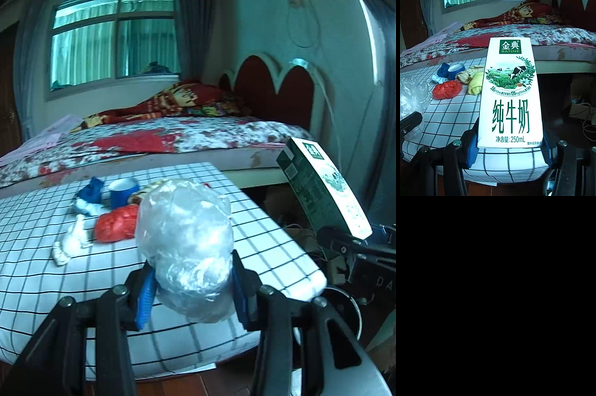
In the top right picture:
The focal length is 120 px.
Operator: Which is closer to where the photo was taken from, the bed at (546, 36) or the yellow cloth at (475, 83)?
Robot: The yellow cloth
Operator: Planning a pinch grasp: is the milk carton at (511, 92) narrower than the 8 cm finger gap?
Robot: Yes
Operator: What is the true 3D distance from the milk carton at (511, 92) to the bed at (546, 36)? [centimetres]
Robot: About 65.5 cm
